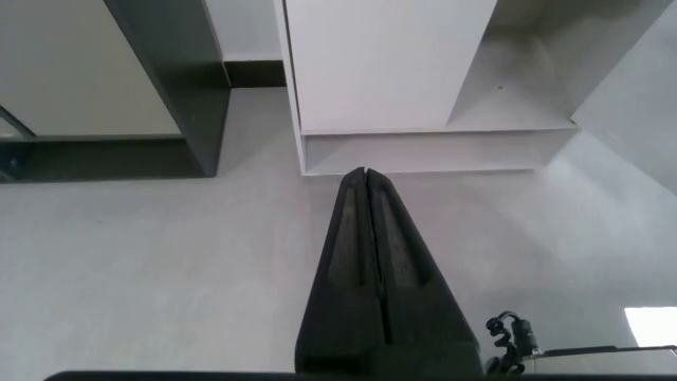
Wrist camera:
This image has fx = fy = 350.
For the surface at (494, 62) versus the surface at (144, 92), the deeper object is the surface at (494, 62).
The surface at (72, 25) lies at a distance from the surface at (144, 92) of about 10.1 centimetres.
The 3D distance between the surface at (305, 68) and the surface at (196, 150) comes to 24.5 centimetres.
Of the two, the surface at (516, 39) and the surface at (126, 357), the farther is the surface at (516, 39).
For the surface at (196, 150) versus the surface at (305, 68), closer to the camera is the surface at (305, 68).
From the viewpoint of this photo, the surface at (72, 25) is 36.9 centimetres away.
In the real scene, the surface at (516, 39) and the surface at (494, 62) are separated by 7.5 centimetres, point to point.
